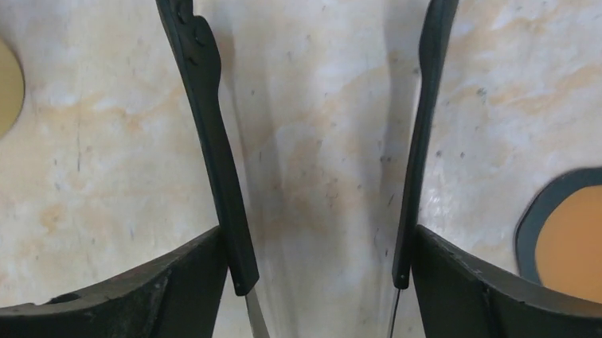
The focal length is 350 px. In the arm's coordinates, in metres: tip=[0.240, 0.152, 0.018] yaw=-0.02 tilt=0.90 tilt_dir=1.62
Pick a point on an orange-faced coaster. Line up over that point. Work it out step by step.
Orange-faced coaster: pixel (592, 227)
Going straight down, the gripper lands at: (320, 231)
Gap right in the image ~ 0.118 m
Gap up in the image ~ 0.002 m
Image right, in the arm's axes = (cos(yaw), sin(yaw)) = (cos(-0.02), sin(-0.02)) = (1.000, -0.020)
Image up, in the arm's axes = (-sin(yaw), cos(yaw)) = (0.020, 1.000)
Move = gap right * image right + gap up * image up = 0.118 * (1.000, -0.020) + 0.002 * (0.020, 1.000) = (0.118, 0.000) m
Goal = tip + move = (0.240, 0.152) + (0.118, 0.000) = (0.358, 0.152) m
Distance to move = sqrt(0.118**2 + 0.000**2) = 0.118 m
Lined up already (within 0.02 m)? 0.118 >= 0.02, so no
